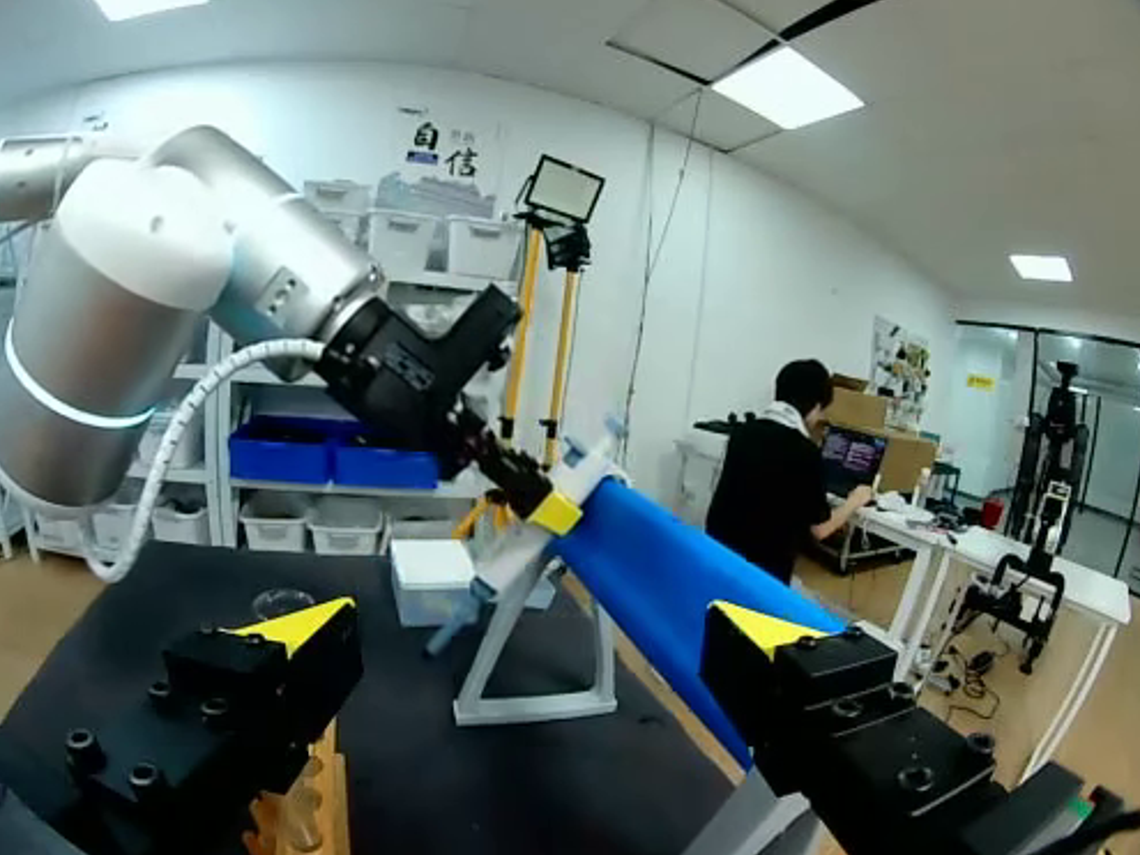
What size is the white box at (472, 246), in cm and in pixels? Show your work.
Physical span ≈ 26.3 cm
Opposite edges: (449, 244), (516, 252)
Span in the image = sqrt((516 - 449)^2 + (252 - 244)^2) = 67 px
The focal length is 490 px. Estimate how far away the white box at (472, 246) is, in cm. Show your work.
Distance from the camera = focal length * physical span / span in the image = 490 * 26.3 / 67 = 192.3 cm
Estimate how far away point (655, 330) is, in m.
2.690
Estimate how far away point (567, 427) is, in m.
2.606
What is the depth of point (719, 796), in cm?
31.6
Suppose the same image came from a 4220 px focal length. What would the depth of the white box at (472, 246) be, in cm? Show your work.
Distance from the camera = focal length * physical span / span in the image = 4220 * 26.3 / 67 = 1656.5 cm
